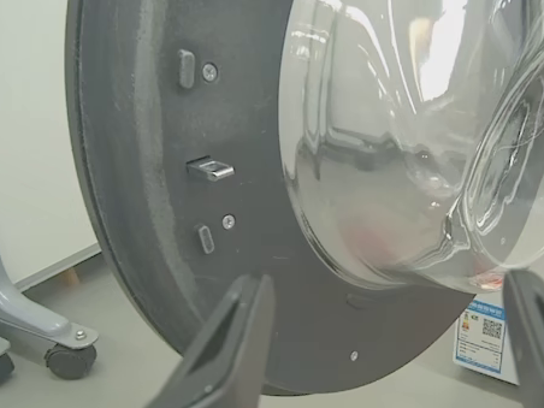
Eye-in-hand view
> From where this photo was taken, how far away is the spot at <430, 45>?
It's about 27.9 centimeters away.
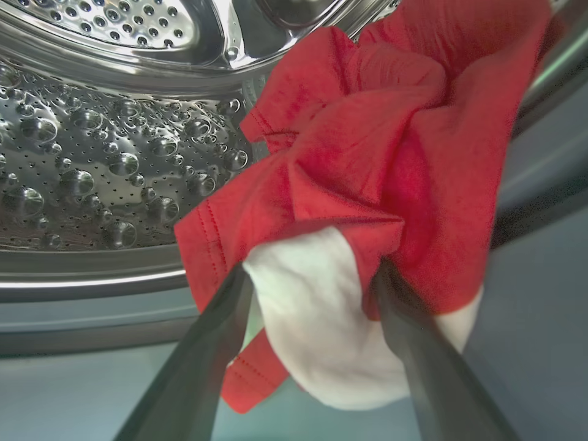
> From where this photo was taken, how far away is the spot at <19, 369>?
It's about 12.0 centimeters away.
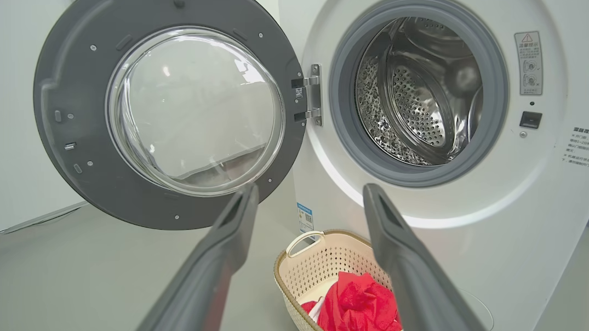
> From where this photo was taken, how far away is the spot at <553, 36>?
It's about 28.9 centimeters away.
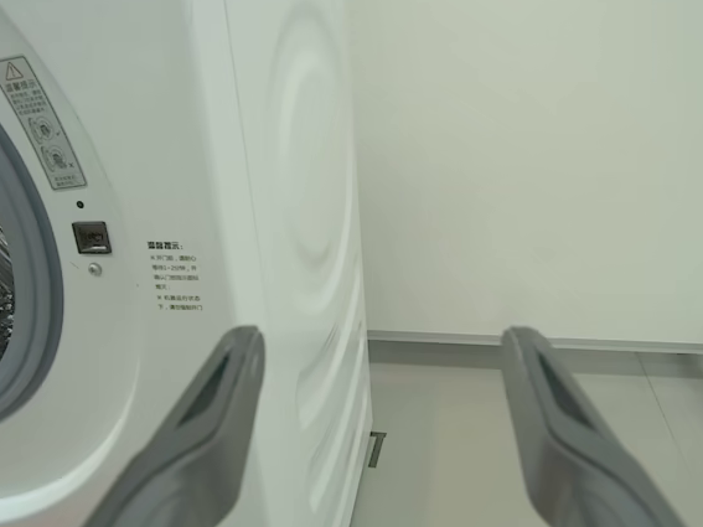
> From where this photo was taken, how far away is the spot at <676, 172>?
It's about 85.3 centimeters away.
